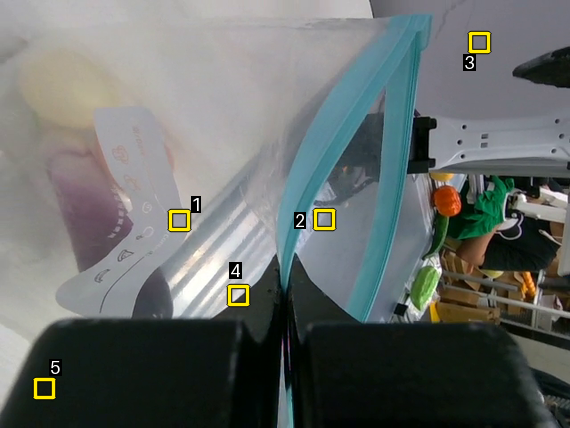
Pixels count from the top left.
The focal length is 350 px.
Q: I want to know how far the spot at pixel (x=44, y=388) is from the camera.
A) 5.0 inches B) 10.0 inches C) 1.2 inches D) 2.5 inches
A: C
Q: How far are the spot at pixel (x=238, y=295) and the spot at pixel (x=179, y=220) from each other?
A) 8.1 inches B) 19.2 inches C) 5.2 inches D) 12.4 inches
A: C
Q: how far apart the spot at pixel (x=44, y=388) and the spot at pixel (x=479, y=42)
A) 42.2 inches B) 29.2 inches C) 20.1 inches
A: B
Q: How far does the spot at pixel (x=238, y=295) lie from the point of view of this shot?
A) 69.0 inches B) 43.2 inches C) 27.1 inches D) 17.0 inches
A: D
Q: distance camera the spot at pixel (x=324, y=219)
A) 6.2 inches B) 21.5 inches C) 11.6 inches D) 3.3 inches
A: B
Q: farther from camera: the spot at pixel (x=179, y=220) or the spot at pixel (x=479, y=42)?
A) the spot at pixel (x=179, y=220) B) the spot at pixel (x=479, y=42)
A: B
